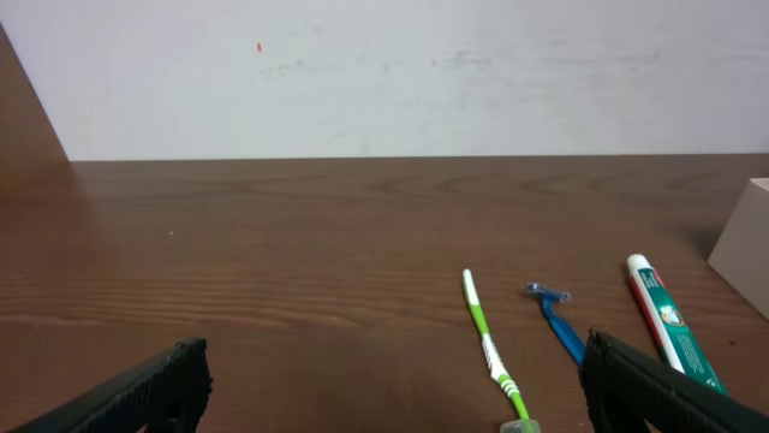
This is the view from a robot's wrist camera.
Suppose the image is cut in two down the middle and only the left piece is saved. Is the teal Colgate toothpaste tube in the saved piece?
Options: yes | no

no

Would nudging the teal Colgate toothpaste tube a little to the right in the camera's view make the gap between the teal Colgate toothpaste tube and the gripper larger or smaller?
Options: larger | smaller

larger

